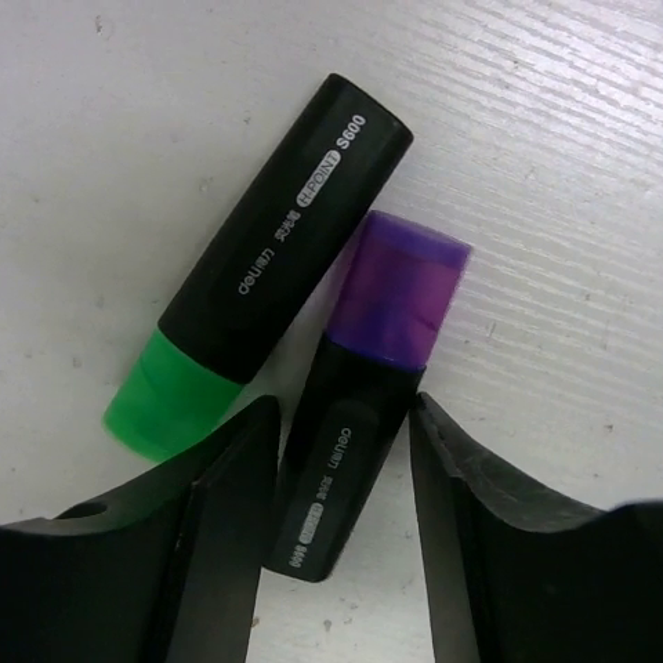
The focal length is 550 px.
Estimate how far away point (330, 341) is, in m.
0.130
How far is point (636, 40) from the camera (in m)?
0.122
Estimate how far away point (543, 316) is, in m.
0.142
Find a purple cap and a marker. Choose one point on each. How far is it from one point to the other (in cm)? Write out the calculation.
Purple cap: pixel (408, 268), depth: about 12.1 cm
Marker: pixel (315, 187), depth: about 12.1 cm
Offset in the image plane: about 2.7 cm
Depth offset = 12.1 - 12.1 = 0.0 cm
Distance = sqrt(offset in the image plane^2 + depth offset^2) = sqrt(2.7^2 + 0.0^2) = 2.7 cm
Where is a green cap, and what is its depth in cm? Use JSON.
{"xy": [171, 401], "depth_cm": 13.4}
